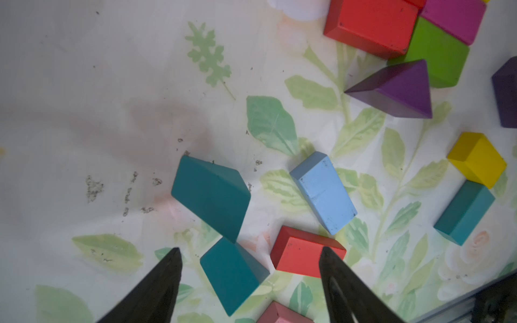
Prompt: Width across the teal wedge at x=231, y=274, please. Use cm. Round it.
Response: ~4 centimeters

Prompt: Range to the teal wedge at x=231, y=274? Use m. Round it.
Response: ~0.13 meters

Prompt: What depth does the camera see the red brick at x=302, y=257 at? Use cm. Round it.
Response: ~15 centimeters

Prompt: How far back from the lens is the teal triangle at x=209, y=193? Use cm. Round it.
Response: ~11 centimeters

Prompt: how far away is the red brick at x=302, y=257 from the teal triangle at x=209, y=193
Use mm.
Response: ~96 millimeters

